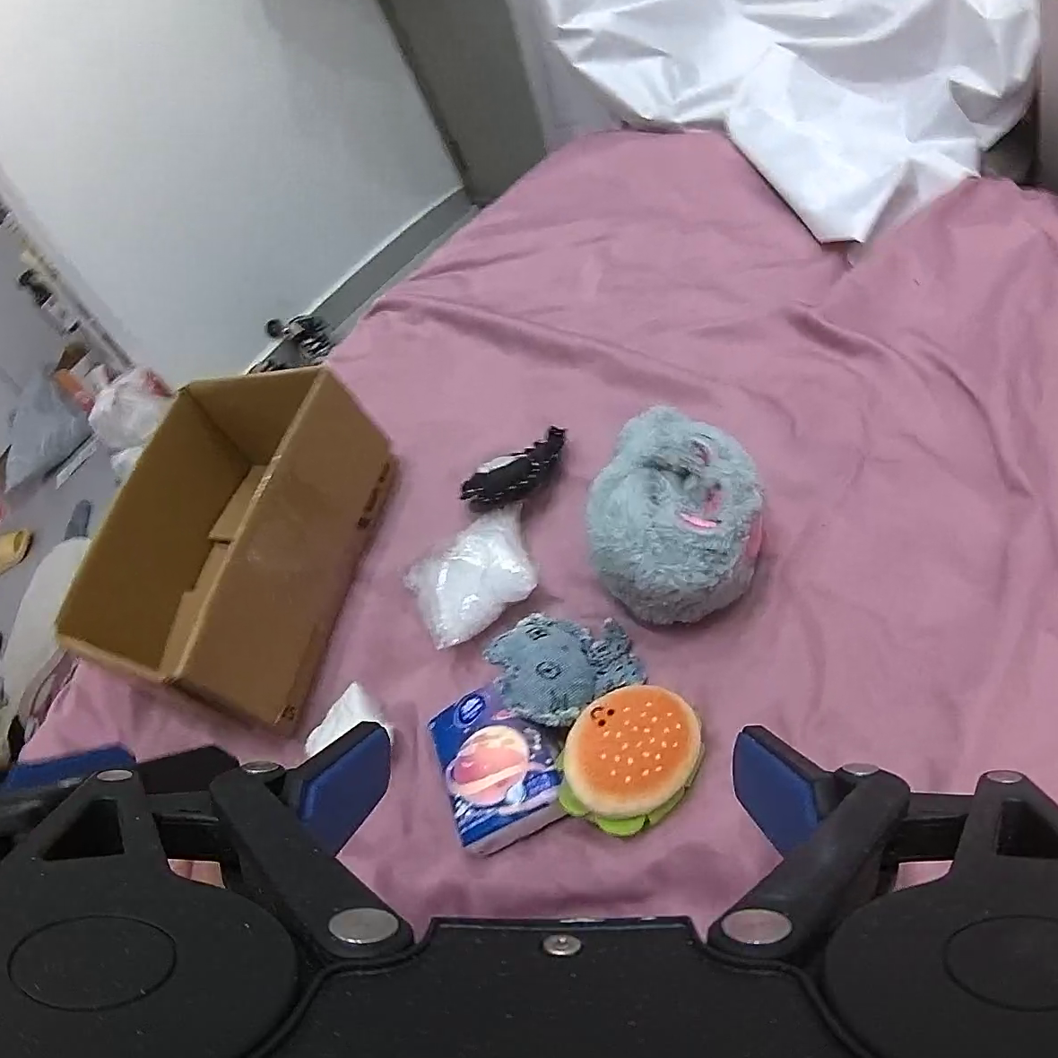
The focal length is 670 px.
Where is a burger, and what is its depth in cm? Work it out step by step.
Pixel: (632, 758)
Opposite edges: (593, 824), (668, 690)
Apparent span = √((668 - 593)² + (824 - 690)²) = 154 px
True span ≈ 6.0 cm
Distance from the camera = focal length · true span / apparent span = 670 · 6.0 / 154 = 26.1 cm
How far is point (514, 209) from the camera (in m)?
0.57
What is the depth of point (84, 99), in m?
0.76
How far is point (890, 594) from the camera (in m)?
0.27
